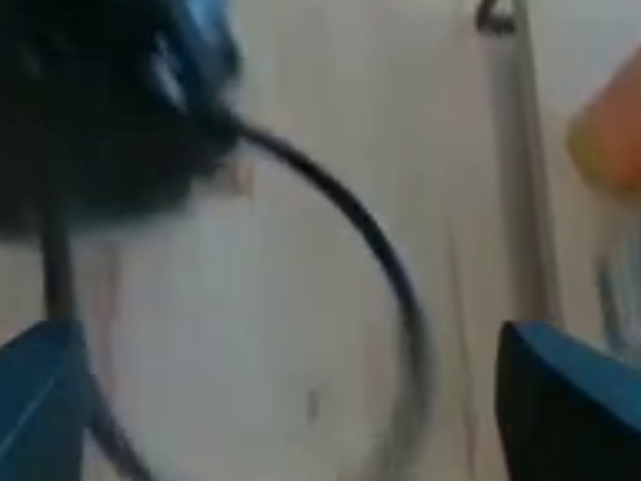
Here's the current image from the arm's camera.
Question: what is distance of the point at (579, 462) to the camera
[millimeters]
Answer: Around 91 mm.

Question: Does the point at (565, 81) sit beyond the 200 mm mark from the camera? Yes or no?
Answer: Yes.

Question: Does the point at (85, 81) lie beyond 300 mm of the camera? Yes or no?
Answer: No.

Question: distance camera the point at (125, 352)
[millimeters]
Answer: Around 421 mm.

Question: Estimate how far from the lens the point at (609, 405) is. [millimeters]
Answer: Around 88 mm.

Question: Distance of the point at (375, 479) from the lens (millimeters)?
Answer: Around 432 mm.

